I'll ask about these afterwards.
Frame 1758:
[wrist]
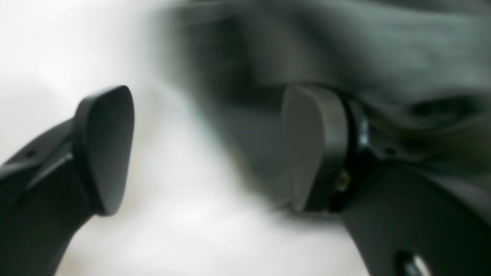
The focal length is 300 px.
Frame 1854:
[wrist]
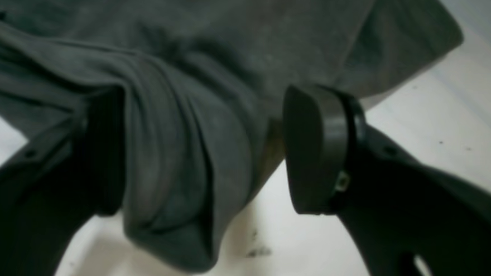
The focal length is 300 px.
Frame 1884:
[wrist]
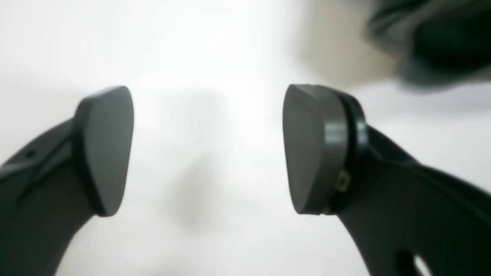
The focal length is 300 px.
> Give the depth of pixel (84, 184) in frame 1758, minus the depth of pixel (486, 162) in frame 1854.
-3.1 inches
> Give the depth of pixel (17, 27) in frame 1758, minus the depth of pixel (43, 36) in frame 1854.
1.1 inches
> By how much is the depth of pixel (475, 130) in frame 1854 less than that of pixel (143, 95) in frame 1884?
1.8 inches
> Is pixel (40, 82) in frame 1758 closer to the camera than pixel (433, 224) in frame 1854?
no
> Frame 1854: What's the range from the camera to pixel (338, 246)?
6.9 inches
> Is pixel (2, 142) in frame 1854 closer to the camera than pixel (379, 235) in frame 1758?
no
